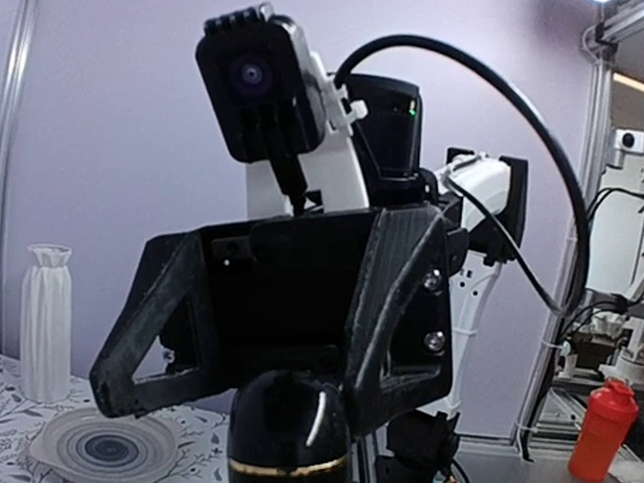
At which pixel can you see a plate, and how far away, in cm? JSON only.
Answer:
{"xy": [105, 445], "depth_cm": 55.6}

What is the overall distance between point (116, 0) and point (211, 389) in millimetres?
800

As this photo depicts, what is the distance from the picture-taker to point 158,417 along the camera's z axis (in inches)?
25.84

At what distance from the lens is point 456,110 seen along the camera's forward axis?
73.0 centimetres

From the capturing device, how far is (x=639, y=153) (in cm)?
68.2

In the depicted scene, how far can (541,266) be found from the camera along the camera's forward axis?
0.752 meters

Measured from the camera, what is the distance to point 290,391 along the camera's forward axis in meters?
0.080

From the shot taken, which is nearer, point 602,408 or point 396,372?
point 396,372

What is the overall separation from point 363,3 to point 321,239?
669 millimetres

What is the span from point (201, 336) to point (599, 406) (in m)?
0.740

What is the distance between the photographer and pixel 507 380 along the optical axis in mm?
780

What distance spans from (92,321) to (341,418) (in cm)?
82.5

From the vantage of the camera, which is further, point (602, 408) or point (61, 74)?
point (61, 74)

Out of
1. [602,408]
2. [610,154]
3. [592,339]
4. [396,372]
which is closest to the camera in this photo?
[396,372]

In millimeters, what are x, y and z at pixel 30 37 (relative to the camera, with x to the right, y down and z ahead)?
(-539, -394, 736)

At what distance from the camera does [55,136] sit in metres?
0.754

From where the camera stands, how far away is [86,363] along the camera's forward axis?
796 mm

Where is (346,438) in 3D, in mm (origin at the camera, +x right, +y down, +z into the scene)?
(5, 34, 78)
